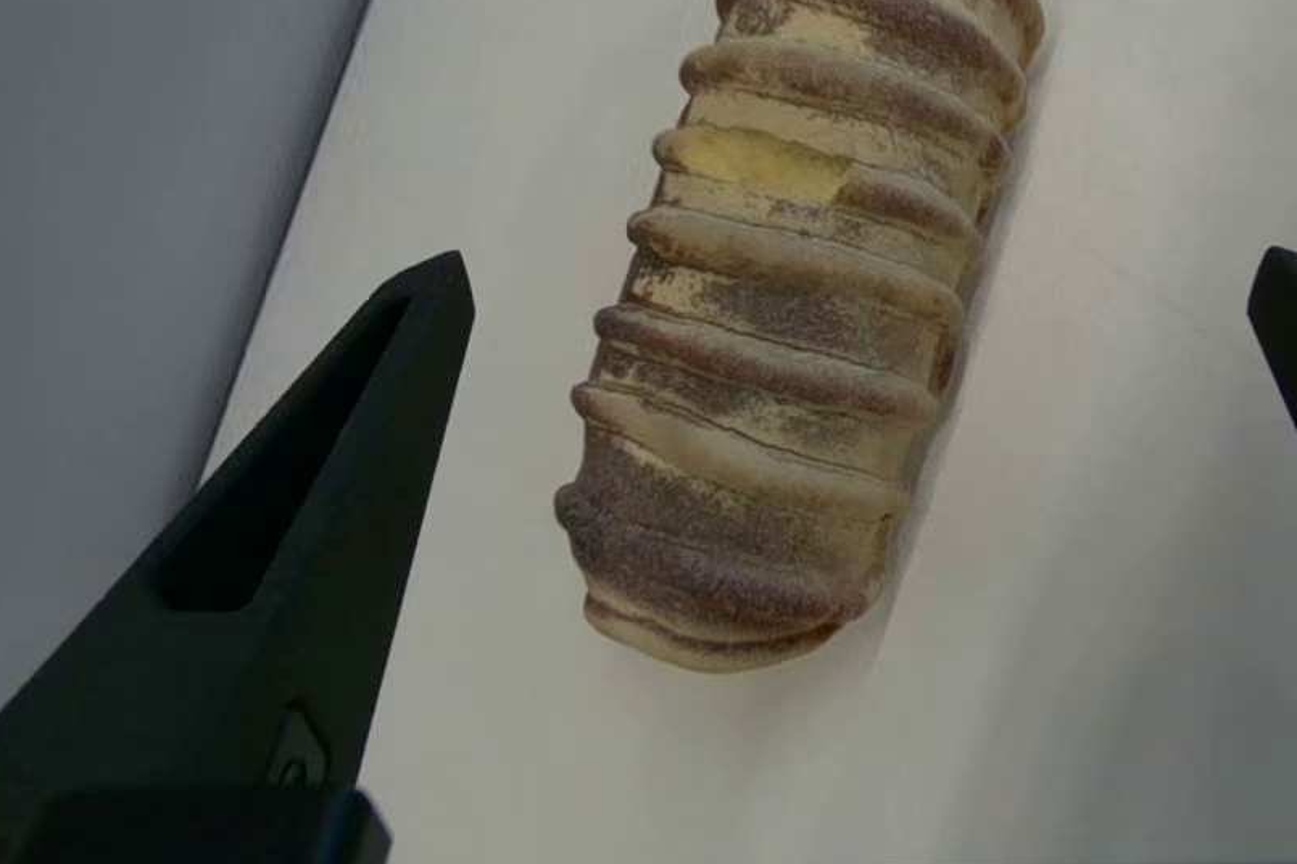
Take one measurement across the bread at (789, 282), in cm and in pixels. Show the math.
Real span ≈ 6.7 cm
Opposite edges: (629, 229), (958, 338)
Span in pixels = √((958 - 629)² + (338 - 229)²) = 347 px
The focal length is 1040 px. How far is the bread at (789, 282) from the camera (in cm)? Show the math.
Depth = focal length · real span / span in pixels = 1040 · 6.7 / 347 = 20.1 cm
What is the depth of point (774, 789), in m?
0.218
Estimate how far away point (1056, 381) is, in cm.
20.9
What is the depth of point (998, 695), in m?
0.206
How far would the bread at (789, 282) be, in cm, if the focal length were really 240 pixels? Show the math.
Depth = focal length · real span / span in pixels = 240 · 6.7 / 347 = 4.6 cm
